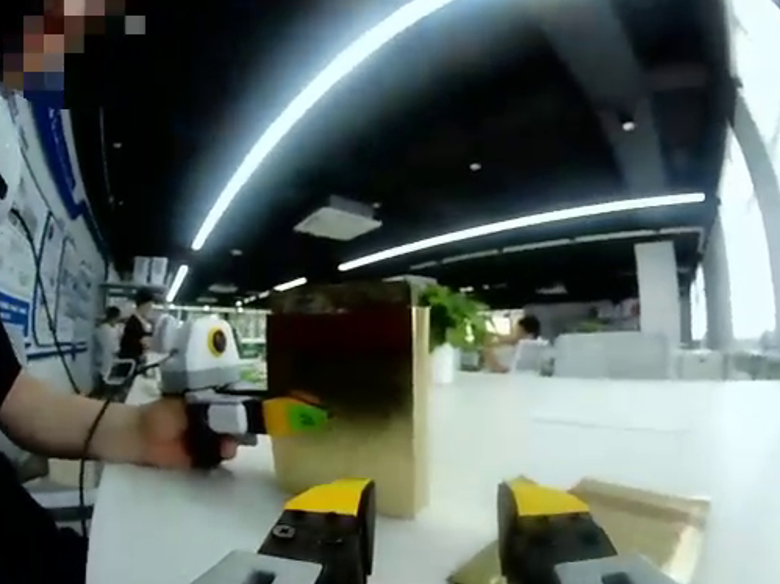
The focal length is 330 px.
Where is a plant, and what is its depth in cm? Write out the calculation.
Position in the image: (458, 317)
Opposite edges: (454, 291), (454, 345)
Size in the image = 345 - 291 = 54 px
Real size: about 16.5 cm
Depth = focal length * real size / size in the image = 330 * 16.5 / 54 = 100.8 cm
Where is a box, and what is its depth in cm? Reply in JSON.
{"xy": [347, 345], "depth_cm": 23.0}
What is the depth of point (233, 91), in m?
1.82
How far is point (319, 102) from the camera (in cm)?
221.4
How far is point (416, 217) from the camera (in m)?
4.53
